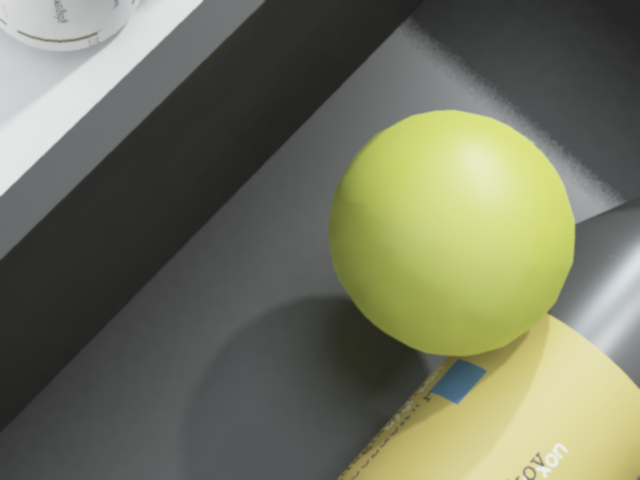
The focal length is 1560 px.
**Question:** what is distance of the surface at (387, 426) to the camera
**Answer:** 52.7 cm

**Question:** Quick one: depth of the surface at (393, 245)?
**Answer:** 47.5 cm

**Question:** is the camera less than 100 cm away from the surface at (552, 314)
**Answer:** yes

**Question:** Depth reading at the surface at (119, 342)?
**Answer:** 57.4 cm

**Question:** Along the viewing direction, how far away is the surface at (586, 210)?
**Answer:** 60.4 cm

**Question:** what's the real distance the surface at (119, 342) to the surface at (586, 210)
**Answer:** 18.6 cm

